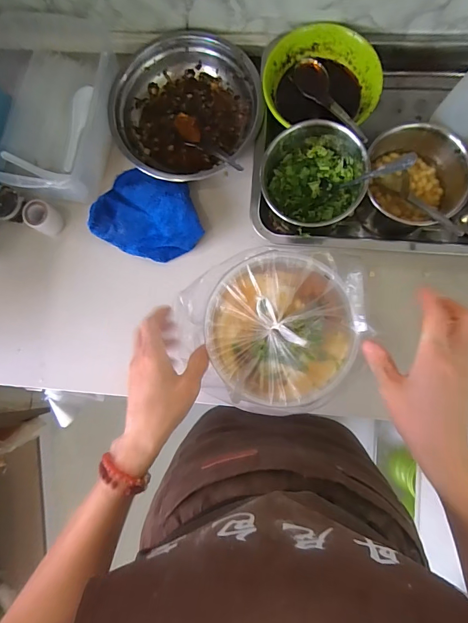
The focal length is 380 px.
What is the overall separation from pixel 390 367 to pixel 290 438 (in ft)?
0.91

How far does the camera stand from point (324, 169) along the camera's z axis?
0.49 meters

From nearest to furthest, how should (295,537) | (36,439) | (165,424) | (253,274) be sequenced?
(295,537) < (165,424) < (253,274) < (36,439)

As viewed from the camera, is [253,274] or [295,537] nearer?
[295,537]

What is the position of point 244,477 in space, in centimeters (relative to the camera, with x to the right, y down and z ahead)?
(1.1, 17.5, 40.0)

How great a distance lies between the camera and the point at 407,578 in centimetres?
20.8

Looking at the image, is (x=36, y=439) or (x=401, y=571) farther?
(x=36, y=439)

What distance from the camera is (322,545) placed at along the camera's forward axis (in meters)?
0.23

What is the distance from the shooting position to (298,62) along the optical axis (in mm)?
516

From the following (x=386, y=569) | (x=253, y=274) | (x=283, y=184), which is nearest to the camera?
(x=386, y=569)

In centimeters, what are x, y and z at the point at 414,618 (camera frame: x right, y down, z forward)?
(8.5, 14.4, 17.9)

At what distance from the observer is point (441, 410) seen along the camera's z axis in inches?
11.27

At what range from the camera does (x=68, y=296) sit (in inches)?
21.25

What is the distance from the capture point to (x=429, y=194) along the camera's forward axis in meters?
0.50

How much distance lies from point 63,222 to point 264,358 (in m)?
0.36

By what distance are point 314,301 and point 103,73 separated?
1.306 ft

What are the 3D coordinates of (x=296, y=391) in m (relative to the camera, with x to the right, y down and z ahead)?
(0.059, 0.076, 0.360)

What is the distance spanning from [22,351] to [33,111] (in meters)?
0.34

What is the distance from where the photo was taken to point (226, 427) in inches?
24.25

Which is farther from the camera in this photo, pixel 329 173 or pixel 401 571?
pixel 329 173

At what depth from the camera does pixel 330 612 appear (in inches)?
7.05

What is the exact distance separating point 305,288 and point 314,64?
0.34 m

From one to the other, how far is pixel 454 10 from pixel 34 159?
1.891 feet
